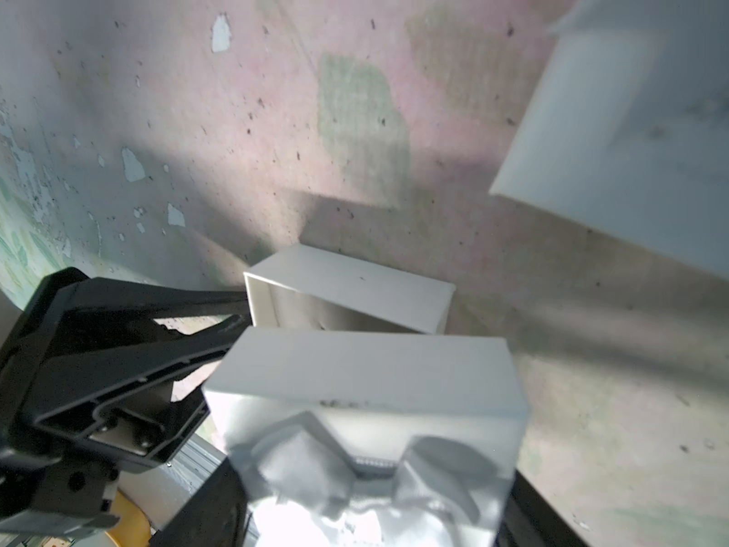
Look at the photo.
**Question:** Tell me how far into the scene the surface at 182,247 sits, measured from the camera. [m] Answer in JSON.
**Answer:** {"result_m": 0.181}

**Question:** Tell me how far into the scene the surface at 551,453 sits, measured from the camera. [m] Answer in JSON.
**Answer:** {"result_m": 0.120}

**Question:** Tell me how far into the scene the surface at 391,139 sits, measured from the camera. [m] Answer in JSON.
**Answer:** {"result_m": 0.103}

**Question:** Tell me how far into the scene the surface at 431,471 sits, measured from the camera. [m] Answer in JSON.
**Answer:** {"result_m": 0.067}

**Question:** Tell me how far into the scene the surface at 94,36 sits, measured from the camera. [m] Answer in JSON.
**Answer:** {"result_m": 0.146}

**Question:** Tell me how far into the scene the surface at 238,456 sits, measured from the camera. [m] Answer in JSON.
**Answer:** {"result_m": 0.075}

